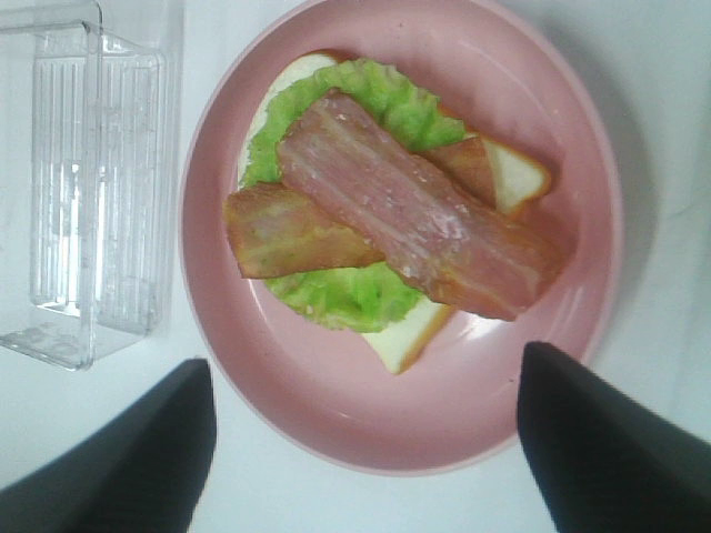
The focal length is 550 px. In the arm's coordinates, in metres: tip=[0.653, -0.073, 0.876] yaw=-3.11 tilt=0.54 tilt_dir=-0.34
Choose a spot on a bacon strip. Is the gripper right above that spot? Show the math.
Bacon strip: pixel (480, 263)
Spot straight below the gripper: (485, 286)
Offset right in the image ≈ -0.003 m
Offset up in the image ≈ 0.009 m
Image right, in the arm's axes = (cos(yaw), sin(yaw)) = (cos(-3.11), sin(-3.11)) = (-1.000, -0.032)
Image up, in the arm's axes = (-sin(yaw), cos(yaw)) = (0.032, -1.000)
Move = offset right · image right + offset up · image up = -0.003 · (-1.000, -0.032) + 0.009 · (0.032, -1.000) = (0.003, -0.009) m
New position = tip + move = (0.653, -0.073) + (0.003, -0.009) = (0.656, -0.082) m
Distance to move = √(0.003² + (-0.009)²) = 0.009 m
Lined up (within 0.02 m)? 0.009 < 0.02, so yes
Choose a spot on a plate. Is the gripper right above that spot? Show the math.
Plate: pixel (317, 383)
Spot straight below the gripper: (485, 286)
Offset right in the image ≈ -0.087 m
Offset up in the image ≈ -0.066 m
Image right, in the arm's axes = (cos(yaw), sin(yaw)) = (cos(-3.11), sin(-3.11)) = (-1.000, -0.032)
Image up, in the arm's axes = (-sin(yaw), cos(yaw)) = (0.032, -1.000)
Move = offset right · image right + offset up · image up = -0.087 · (-1.000, -0.032) + (-0.066) · (0.032, -1.000) = (0.085, 0.069) m
New position = tip + move = (0.653, -0.073) + (0.085, 0.069) = (0.738, -0.004) m
Distance to move = √(0.085² + 0.069²) = 0.109 m
Lined up (within 0.02 m)? 0.109 ≥ 0.02, so no
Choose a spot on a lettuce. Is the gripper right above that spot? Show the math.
Lettuce: pixel (367, 299)
Spot straight below the gripper: (485, 286)
Offset right in the image ≈ -0.052 m
Offset up in the image ≈ -0.013 m
Image right, in the arm's axes = (cos(yaw), sin(yaw)) = (cos(-3.11), sin(-3.11)) = (-1.000, -0.032)
Image up, in the arm's axes = (-sin(yaw), cos(yaw)) = (0.032, -1.000)
Move = offset right · image right + offset up · image up = -0.052 · (-1.000, -0.032) + (-0.013) · (0.032, -1.000) = (0.052, 0.015) m
New position = tip + move = (0.653, -0.073) + (0.052, 0.015) = (0.705, -0.058) m
Distance to move = √(0.052² + 0.015²) = 0.054 m
Lined up (within 0.02 m)? 0.054 ≥ 0.02, so no
